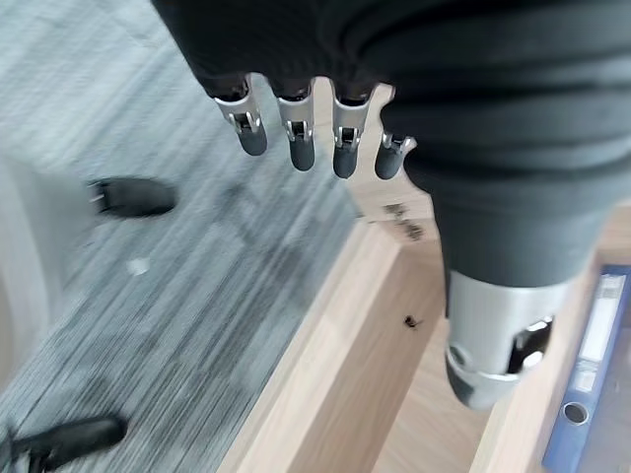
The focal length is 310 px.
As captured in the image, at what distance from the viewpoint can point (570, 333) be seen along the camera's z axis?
415 millimetres

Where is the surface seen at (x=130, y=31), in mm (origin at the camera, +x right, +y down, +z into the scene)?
(-326, -378, 526)

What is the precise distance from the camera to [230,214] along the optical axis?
0.619 meters

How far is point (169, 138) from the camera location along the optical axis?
560mm

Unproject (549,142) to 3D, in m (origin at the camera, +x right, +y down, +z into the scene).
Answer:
(0.038, -0.019, 0.052)

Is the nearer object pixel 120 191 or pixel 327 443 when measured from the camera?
pixel 120 191

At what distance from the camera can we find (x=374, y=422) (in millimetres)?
725

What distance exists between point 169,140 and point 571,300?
2.230 ft

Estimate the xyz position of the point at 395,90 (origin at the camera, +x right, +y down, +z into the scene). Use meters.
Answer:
(0.016, -0.035, 0.067)

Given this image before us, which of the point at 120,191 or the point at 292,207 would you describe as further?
the point at 292,207

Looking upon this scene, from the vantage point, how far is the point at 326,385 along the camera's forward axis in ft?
2.147

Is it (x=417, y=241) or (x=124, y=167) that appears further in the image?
(x=417, y=241)

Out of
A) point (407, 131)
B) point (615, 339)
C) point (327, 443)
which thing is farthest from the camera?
point (327, 443)

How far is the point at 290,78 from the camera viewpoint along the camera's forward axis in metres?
0.087

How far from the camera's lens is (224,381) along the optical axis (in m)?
0.619

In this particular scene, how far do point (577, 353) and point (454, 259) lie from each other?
0.487 meters

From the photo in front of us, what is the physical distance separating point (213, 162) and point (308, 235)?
0.813ft

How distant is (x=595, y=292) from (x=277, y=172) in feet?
1.917

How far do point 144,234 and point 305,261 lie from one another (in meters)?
0.320

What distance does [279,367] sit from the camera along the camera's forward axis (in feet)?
2.153

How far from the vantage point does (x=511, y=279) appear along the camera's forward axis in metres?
0.070

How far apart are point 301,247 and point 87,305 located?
399 millimetres

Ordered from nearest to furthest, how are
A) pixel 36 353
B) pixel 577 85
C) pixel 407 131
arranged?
pixel 577 85 → pixel 407 131 → pixel 36 353
